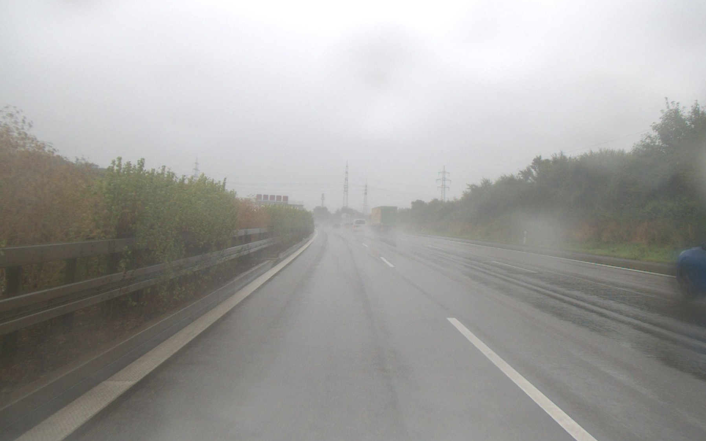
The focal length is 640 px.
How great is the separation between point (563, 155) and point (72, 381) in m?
56.5

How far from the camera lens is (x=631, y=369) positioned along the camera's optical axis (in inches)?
267

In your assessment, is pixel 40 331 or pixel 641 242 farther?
pixel 641 242

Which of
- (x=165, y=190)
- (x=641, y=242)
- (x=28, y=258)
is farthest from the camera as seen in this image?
(x=641, y=242)

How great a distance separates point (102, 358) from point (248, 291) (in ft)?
24.3

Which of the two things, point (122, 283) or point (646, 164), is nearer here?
point (122, 283)

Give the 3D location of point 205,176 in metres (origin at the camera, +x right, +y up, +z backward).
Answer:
(-3.59, 1.01, -15.51)

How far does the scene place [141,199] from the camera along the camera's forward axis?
944 centimetres

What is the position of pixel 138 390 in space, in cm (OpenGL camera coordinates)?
(-196, -148, -585)

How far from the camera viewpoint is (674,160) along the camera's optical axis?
3743 cm

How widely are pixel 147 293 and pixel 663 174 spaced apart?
37.2 metres

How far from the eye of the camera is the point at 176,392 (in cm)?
566

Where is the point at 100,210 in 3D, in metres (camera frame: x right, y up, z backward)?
(-3.48, 0.14, -8.84)

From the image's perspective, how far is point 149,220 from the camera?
961cm

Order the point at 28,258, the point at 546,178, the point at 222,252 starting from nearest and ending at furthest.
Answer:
the point at 28,258
the point at 222,252
the point at 546,178

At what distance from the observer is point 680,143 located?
36.2 m

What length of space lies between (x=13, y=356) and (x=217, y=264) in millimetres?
8435

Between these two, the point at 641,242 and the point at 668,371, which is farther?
the point at 641,242

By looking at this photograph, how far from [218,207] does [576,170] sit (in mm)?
45040

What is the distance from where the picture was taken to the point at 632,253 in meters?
30.6

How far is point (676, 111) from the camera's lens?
41.0m

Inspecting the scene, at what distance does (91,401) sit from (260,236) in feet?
68.6

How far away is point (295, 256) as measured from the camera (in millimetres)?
27357
